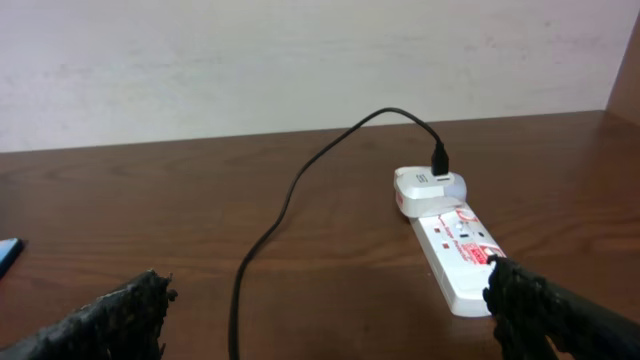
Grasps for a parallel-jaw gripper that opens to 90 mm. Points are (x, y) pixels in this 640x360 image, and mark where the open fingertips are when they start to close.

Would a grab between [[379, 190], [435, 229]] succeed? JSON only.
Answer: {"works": true}

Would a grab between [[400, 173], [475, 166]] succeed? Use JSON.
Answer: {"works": false, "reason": "off_balance"}

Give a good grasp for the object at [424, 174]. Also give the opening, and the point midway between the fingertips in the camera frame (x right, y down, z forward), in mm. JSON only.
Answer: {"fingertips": [[412, 249], [509, 261]], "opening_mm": 89, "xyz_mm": [139, 75, 315]}

